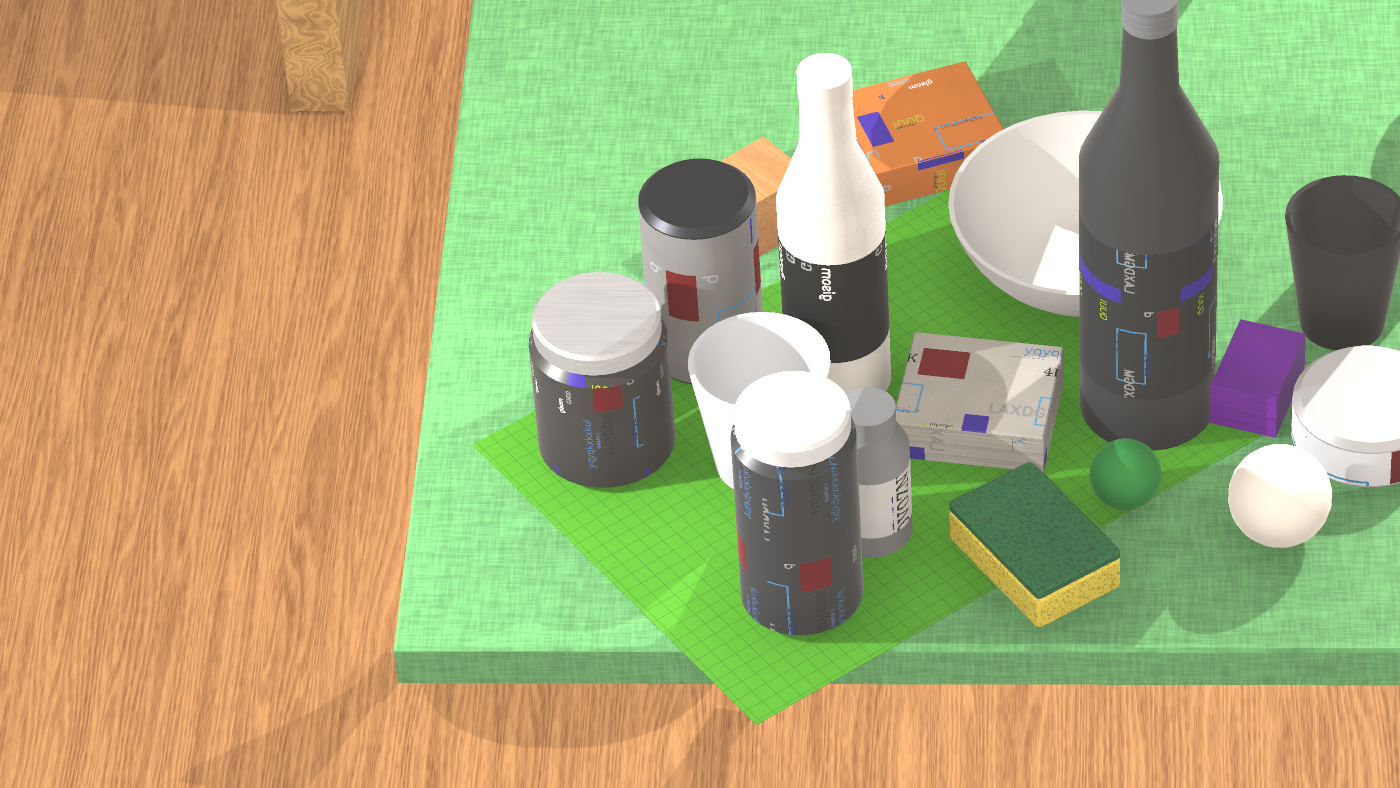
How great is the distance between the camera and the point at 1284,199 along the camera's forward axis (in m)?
3.262

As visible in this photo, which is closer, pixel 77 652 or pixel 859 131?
pixel 859 131

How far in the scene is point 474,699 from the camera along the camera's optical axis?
393.5 cm

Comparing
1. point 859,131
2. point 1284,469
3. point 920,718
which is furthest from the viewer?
point 920,718

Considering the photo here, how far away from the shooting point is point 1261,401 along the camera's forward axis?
122.24 inches

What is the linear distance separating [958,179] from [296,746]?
0.904 metres

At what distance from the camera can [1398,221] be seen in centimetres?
313.7

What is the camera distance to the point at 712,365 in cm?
310.3

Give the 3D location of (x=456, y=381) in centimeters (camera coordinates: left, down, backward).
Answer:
(13.9, -0.7, -318.8)

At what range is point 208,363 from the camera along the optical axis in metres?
4.195

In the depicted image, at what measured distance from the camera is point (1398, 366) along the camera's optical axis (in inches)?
122.32

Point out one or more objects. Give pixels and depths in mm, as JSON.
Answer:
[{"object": "bottle", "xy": [881, 472], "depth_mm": 3025}, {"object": "jar", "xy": [797, 503], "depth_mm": 2951}]

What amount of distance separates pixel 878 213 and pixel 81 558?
1.151 m

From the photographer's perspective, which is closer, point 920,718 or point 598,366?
point 598,366

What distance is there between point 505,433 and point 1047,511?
32.2 centimetres

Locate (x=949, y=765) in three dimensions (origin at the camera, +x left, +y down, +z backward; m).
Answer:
(-0.173, 0.258, -3.867)

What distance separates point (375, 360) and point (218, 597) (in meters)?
0.262

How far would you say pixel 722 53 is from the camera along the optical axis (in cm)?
338.1
